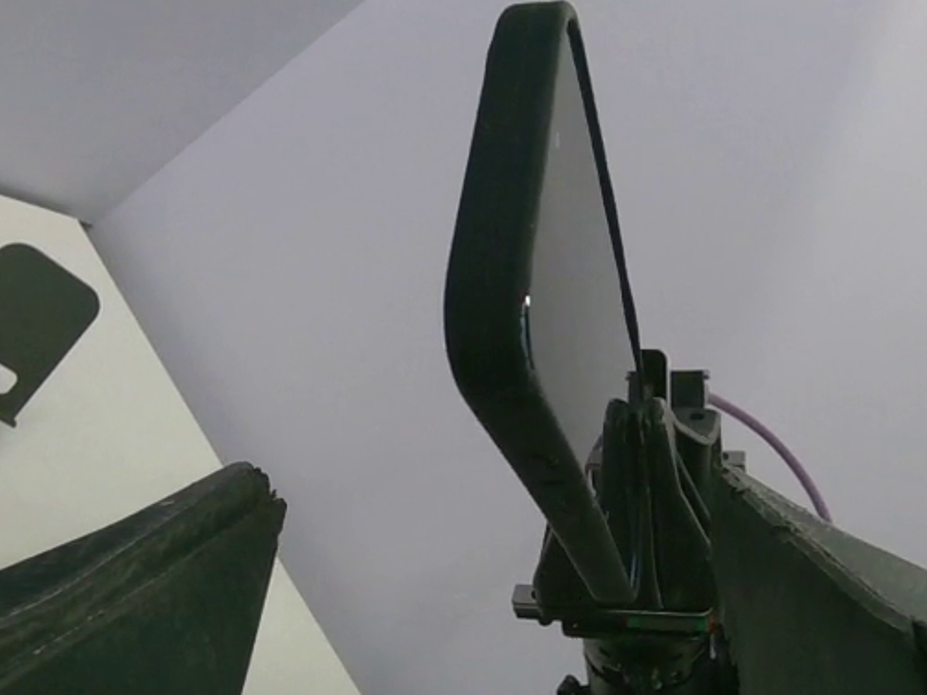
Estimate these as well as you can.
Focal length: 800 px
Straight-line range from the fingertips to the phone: 4.6cm.
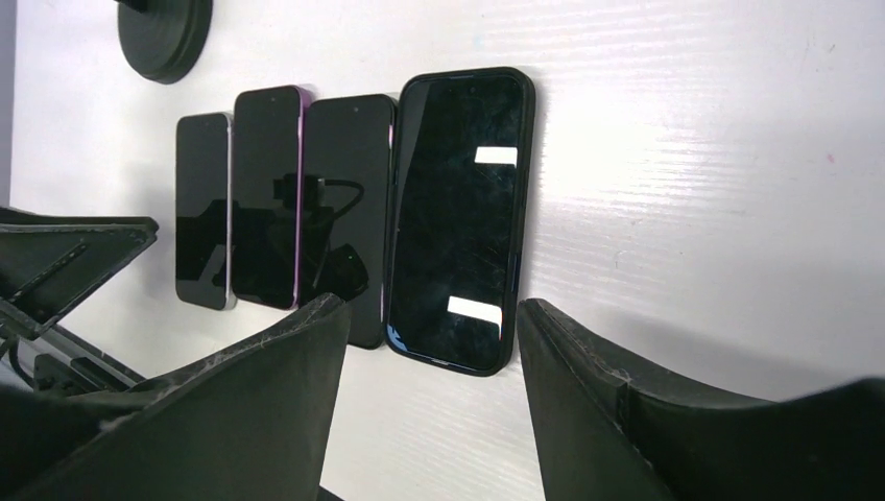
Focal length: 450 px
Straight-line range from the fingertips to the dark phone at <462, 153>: 10.3cm.
